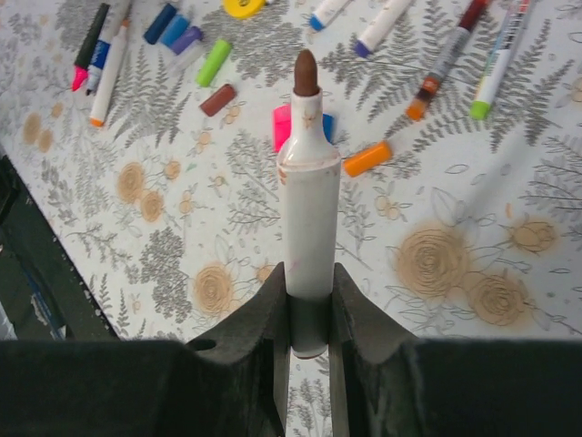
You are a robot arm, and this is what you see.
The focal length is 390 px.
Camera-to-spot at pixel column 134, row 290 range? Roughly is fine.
Somewhere near 14 in.
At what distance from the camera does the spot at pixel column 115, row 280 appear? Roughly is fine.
The camera is 15 in from the spot at pixel column 115, row 280.
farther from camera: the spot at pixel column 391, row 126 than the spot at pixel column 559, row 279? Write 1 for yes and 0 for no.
1
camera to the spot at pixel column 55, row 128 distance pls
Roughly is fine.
Somewhere near 19 in.
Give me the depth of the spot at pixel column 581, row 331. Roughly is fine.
Looks like 7 in.
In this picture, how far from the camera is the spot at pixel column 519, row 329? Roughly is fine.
Depth: 8 in.
